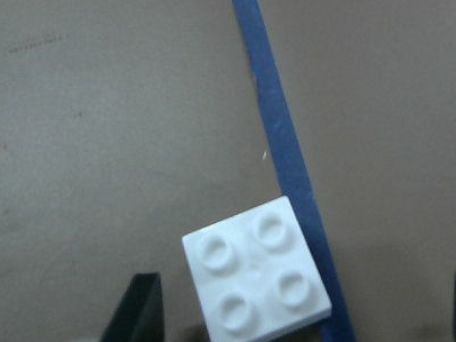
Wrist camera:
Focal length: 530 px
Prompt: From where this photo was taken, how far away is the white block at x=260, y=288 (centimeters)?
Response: approx. 13.6 cm

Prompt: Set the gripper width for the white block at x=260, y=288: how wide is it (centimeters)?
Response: approx. 3.0 cm

